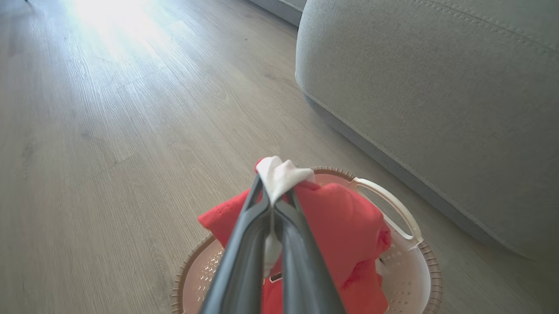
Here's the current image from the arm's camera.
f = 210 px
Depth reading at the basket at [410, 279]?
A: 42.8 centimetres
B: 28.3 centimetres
B
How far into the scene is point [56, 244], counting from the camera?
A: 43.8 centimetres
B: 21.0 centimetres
A
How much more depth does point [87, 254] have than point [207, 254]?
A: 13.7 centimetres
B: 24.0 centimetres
A
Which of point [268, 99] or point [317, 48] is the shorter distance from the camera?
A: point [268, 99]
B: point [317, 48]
B
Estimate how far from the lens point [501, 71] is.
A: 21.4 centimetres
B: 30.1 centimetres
A
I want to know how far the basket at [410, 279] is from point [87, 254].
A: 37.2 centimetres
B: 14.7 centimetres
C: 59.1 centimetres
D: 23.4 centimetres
C
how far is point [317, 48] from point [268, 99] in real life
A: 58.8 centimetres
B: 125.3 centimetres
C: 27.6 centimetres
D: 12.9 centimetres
C
